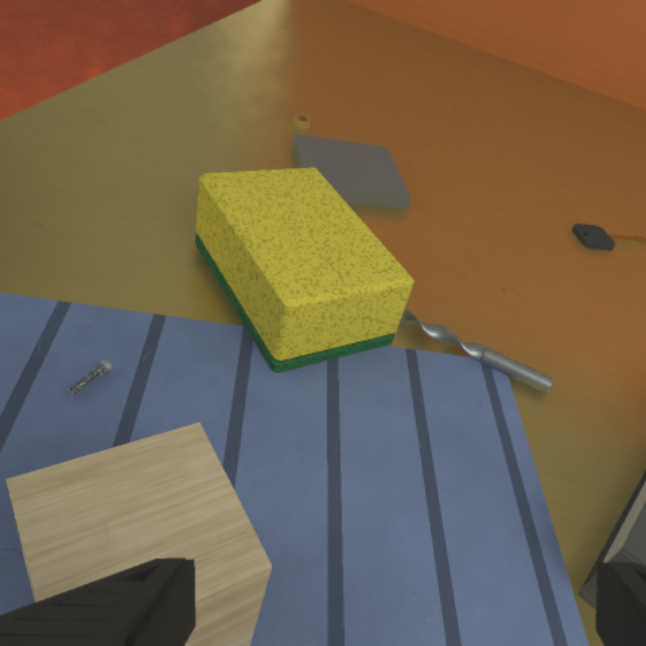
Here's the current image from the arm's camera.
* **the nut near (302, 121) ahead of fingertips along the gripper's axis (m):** 0.32
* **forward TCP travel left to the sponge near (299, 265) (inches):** 6
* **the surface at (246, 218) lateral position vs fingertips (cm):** left 6
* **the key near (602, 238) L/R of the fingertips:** right
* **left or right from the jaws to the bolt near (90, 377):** left
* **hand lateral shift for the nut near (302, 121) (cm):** left 6
